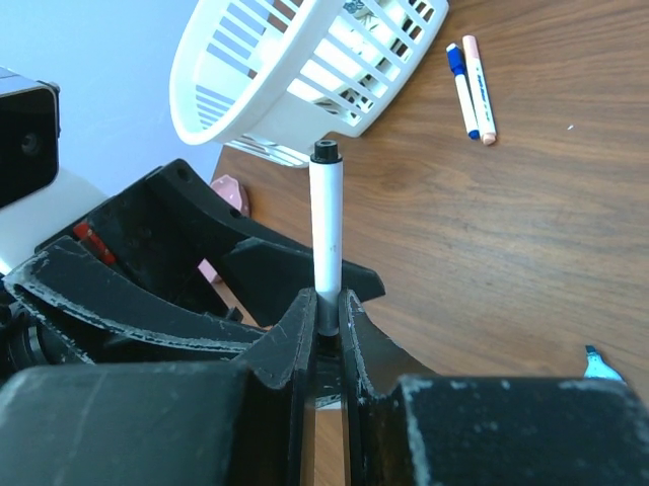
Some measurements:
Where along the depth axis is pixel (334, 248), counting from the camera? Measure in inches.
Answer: 5.1in
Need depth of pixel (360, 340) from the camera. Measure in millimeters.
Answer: 93mm
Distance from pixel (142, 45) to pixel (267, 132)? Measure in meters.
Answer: 0.445m
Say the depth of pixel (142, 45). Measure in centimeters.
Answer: 69.9cm
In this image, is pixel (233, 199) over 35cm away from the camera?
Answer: Yes
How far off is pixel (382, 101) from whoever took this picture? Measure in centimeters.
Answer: 43.6cm
